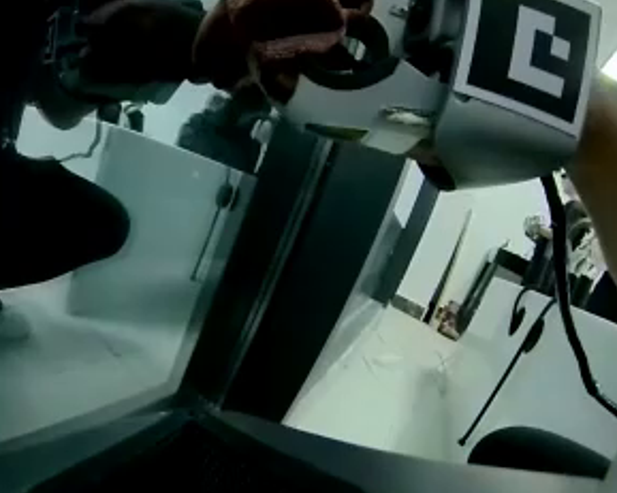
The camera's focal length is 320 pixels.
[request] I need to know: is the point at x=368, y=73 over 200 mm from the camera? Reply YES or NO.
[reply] NO
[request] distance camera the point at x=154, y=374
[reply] approx. 716 mm
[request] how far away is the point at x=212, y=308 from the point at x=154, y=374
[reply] approx. 390 mm
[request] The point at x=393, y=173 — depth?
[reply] approx. 422 mm
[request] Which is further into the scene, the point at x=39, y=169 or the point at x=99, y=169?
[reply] the point at x=99, y=169
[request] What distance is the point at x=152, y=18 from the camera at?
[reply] approx. 203 mm
